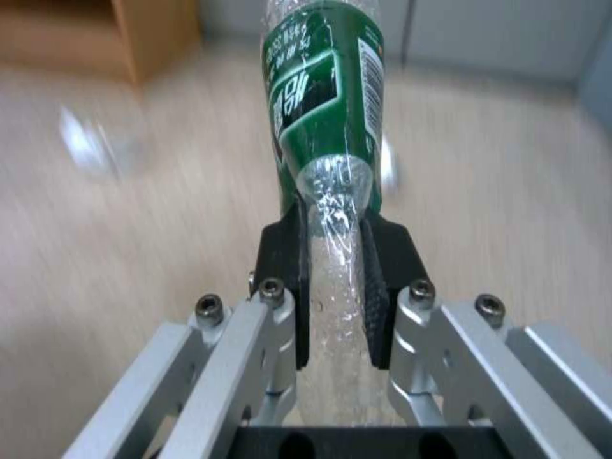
Q: Can you tell if the spot at x=501, y=253 is more than 62 centimeters away from the camera?
A: No.
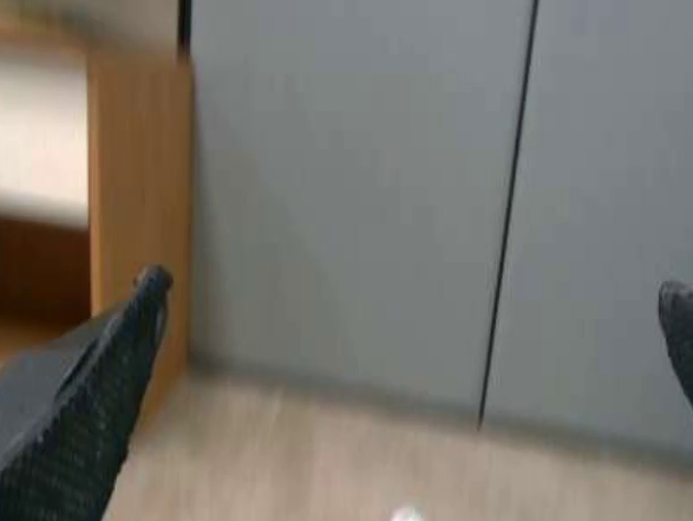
Q: Can you tell if the spot at x=652, y=132 is more than 200 centimeters away from the camera?
A: No.
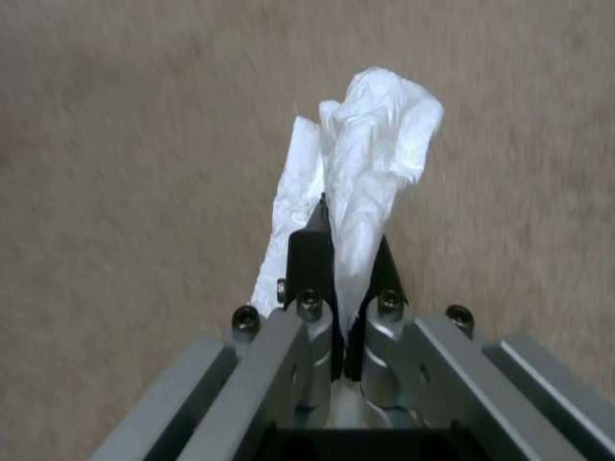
Q: Can you tell if the spot at x=413, y=123 is more than 7.2 centimeters away from the camera?
A: Yes.
